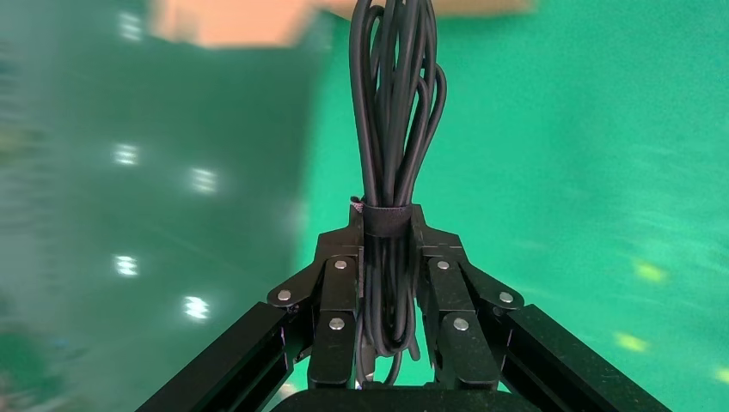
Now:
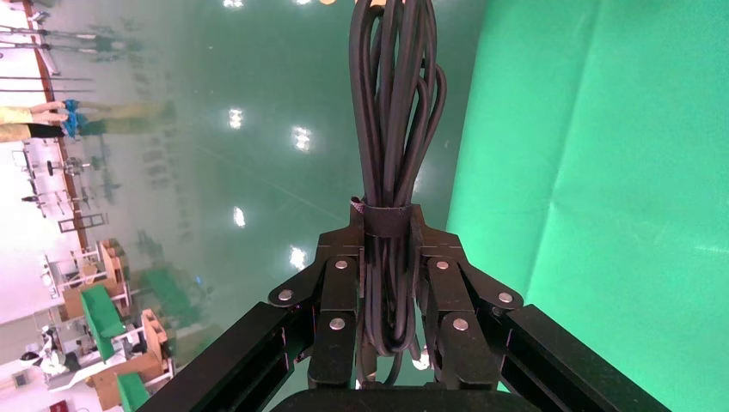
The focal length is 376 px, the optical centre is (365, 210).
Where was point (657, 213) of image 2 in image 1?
[488, 264]
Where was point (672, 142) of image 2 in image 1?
[494, 199]
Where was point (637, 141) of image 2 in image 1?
[467, 197]
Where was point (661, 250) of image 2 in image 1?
hidden
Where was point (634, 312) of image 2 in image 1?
hidden
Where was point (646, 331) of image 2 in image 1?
hidden
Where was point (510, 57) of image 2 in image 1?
hidden
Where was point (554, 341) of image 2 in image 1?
on the gripper
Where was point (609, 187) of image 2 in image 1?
hidden
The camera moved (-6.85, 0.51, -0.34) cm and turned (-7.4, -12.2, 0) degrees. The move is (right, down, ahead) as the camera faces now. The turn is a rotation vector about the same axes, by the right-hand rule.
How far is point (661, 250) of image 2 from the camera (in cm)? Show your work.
Match in image 1: hidden, so can't triangulate
Estimated depth ≈ 33.0 cm
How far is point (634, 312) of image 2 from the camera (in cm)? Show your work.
Match in image 1: hidden, so can't triangulate
Estimated depth ≈ 35.7 cm
